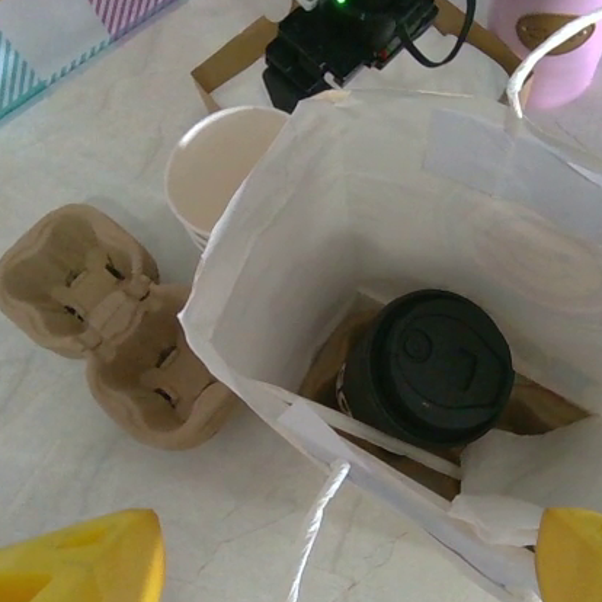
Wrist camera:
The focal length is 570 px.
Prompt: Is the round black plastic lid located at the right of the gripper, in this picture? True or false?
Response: true

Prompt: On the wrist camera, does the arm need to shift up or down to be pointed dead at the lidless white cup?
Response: up

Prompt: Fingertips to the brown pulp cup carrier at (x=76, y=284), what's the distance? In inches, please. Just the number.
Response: 17.5

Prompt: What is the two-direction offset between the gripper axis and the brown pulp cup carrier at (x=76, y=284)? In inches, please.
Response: left by 8.7 and down by 4.2

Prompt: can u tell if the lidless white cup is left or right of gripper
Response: left

